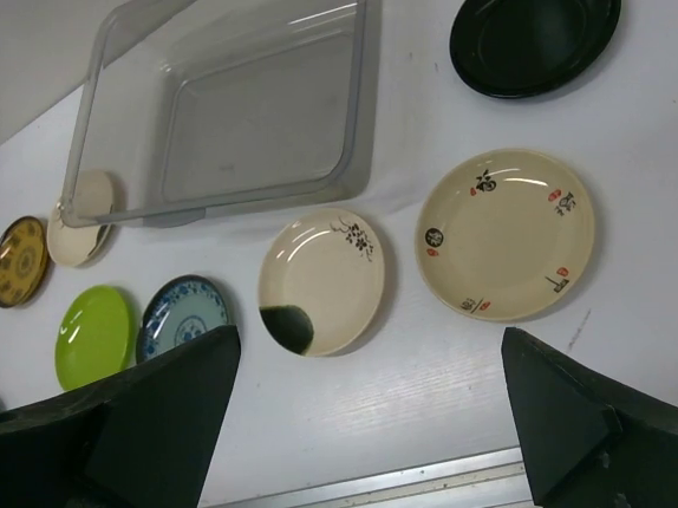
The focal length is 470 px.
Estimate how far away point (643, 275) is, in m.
0.353
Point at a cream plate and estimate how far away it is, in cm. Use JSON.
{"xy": [72, 247], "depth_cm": 68.0}
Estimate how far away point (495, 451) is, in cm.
37.4
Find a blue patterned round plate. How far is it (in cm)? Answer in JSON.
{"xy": [188, 307], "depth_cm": 55.2}
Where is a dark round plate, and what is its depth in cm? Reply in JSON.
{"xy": [515, 47], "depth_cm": 43.5}
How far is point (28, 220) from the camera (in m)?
0.742
